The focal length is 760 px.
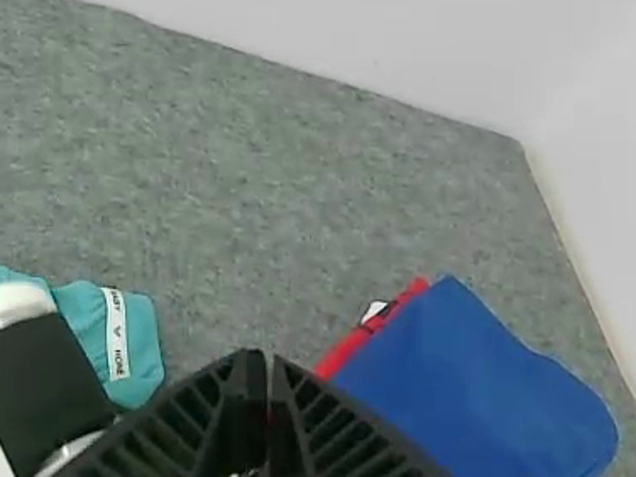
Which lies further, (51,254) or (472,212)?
(472,212)

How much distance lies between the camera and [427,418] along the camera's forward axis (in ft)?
1.315

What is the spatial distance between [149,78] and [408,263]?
229mm

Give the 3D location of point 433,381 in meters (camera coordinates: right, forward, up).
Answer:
(0.064, 0.418, -0.079)

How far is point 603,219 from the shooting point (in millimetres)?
648

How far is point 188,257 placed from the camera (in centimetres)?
46.0

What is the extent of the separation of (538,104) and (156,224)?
16.21 inches

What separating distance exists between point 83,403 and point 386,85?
1.776 ft

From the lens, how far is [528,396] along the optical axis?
0.434 m

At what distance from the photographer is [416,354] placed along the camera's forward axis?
42.7cm

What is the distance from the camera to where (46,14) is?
536 millimetres

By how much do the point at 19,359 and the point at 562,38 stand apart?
591mm

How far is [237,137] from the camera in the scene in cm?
55.2

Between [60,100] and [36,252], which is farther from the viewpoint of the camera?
[60,100]

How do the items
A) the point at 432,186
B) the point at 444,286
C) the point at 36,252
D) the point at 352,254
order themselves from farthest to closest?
the point at 432,186, the point at 352,254, the point at 444,286, the point at 36,252

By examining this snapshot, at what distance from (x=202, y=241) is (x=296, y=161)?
12.4 centimetres

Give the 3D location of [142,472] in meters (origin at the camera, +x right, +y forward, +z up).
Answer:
(-0.023, 0.099, -0.031)

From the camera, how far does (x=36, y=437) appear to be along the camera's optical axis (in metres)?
0.164

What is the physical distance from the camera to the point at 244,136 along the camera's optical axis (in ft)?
1.825

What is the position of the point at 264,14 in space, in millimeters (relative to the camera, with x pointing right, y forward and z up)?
(-42, 598, 175)

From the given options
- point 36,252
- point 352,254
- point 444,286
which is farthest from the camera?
point 352,254

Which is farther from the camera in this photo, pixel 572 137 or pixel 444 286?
pixel 572 137
